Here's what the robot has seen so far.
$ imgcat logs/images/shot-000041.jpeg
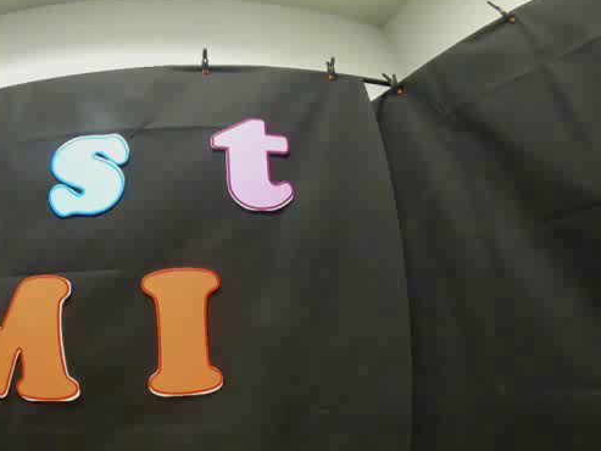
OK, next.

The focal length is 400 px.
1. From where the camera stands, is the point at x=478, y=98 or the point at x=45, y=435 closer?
the point at x=45, y=435
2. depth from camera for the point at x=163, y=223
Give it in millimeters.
839 millimeters
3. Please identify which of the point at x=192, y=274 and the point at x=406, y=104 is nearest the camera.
the point at x=192, y=274
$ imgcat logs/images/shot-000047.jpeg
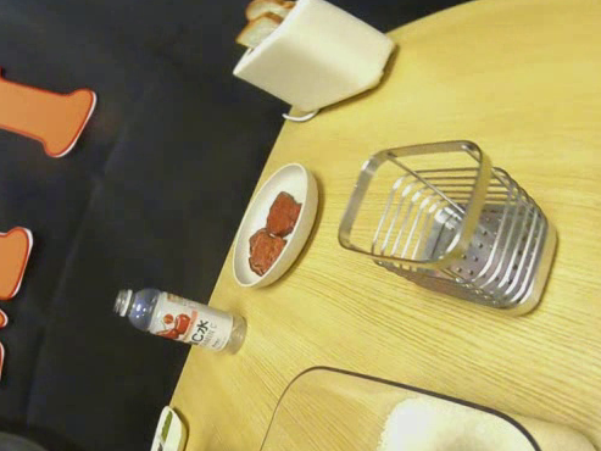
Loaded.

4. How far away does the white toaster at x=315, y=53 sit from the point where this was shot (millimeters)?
448 millimeters
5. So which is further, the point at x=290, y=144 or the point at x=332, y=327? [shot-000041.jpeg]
the point at x=290, y=144
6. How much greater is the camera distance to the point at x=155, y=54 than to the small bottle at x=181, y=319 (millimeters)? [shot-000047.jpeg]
215 millimeters
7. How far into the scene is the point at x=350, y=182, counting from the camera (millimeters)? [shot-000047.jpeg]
497 millimeters
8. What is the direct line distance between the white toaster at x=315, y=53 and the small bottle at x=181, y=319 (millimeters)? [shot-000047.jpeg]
432 millimeters
